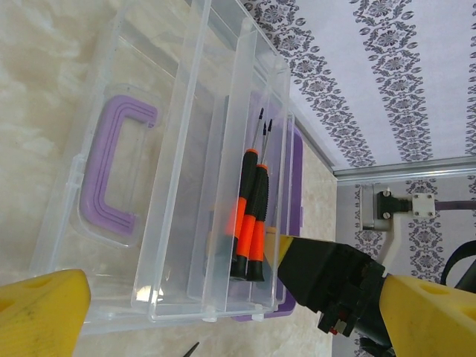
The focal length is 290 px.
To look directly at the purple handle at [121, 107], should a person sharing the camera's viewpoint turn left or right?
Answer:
left
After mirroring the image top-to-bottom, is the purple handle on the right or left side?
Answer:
left
